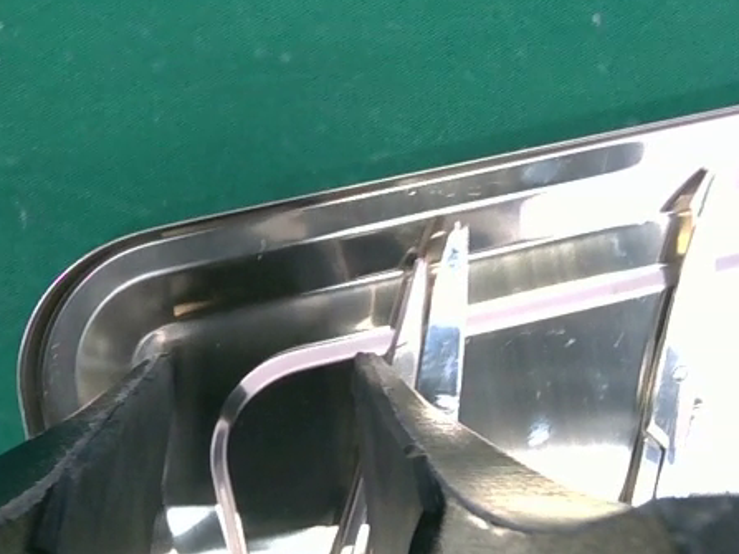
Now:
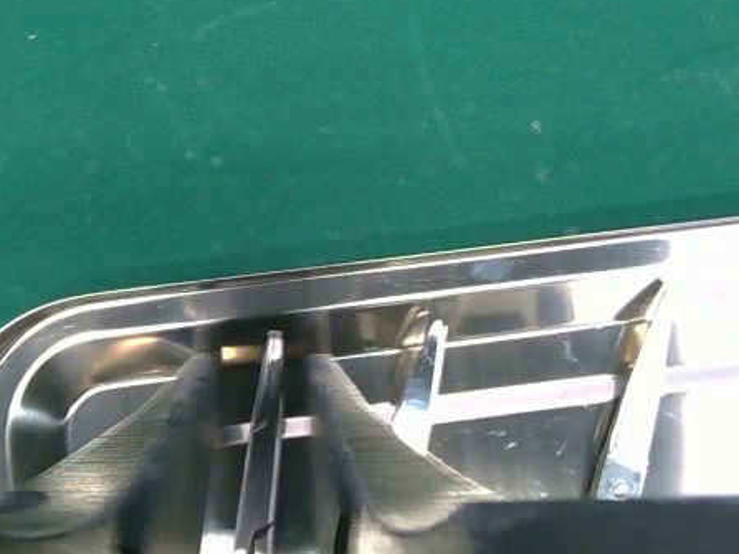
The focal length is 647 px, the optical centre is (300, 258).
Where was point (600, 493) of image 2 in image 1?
[661, 378]
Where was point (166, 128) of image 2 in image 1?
[233, 24]
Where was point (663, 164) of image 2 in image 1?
[717, 55]
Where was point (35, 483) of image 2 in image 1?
on the gripper
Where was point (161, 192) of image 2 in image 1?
[230, 89]
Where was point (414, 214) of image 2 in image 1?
[480, 107]
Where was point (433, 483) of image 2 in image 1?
moved
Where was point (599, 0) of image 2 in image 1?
out of view
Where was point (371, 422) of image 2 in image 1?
moved
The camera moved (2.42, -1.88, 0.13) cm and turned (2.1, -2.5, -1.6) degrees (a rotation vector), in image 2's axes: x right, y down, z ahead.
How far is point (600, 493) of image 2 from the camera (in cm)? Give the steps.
Same point in image 1: (661, 378)
Lens distortion: small
Without the rotation = (661, 378) rotated by (-2.1, 2.5, 1.6) degrees = (698, 417)
Parallax in x = 698 - 600 = 98 px
Pixels from centre = 698 - 300 = 398 px
Depth = (focal length × move right - pixels from centre × move ahead) / parallax = (647 × 2.42 - 398 × 0.13) / 98 = (1565.74 - 51.74) / 98 = 1514 / 98 = 15.4 cm
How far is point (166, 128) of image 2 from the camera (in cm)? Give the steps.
Same point in image 1: (233, 24)
Lens distortion: small
Without the rotation = (233, 24) rotated by (-2.1, 2.5, 1.6) degrees = (268, 50)
Parallax in x = 268 - 166 = 102 px
Pixels from centre = 268 - 300 = -32 px
Depth = (focal length × move right - pixels from centre × move ahead) / parallax = (647 × 2.42 - (-32) × 0.13) / 102 = (1565.74 - (-4.16)) / 102 = 1569.9 / 102 = 15.4 cm
